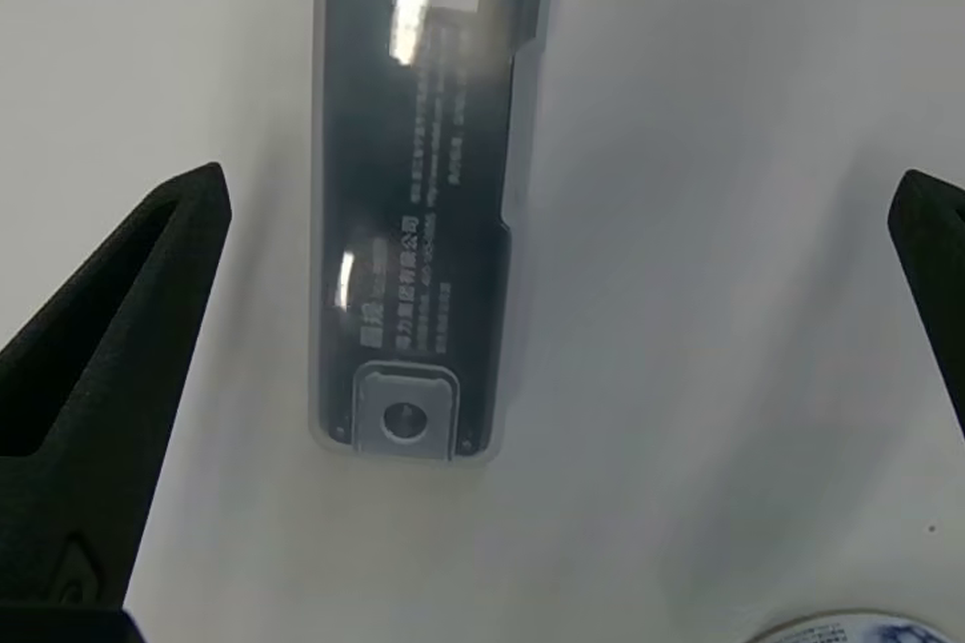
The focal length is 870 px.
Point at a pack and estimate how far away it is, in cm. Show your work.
Location: (413, 151)
Endpoints: (313, 103), (531, 106)
Span in pixels = sqrt((531 - 313)**2 + (106 - 103)**2) = 218 px
True span ~ 3.5 cm
Depth = focal length * true span / span in pixels = 870 * 3.5 / 218 = 14.0 cm
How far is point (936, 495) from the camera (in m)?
0.173
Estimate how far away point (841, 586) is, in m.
0.180
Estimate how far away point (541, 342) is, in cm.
16.9
